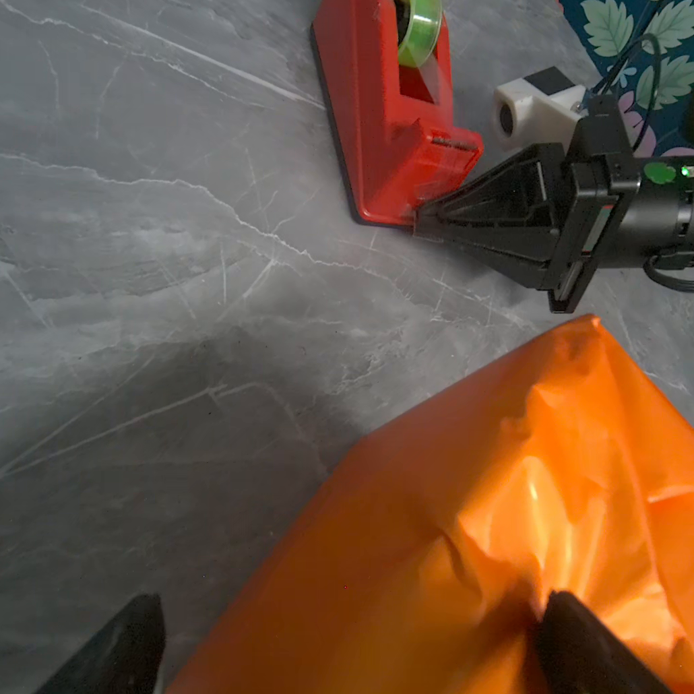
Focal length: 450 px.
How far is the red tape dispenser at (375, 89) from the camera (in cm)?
27.5
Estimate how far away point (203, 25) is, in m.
0.266
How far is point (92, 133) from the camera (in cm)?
21.4
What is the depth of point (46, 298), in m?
0.183
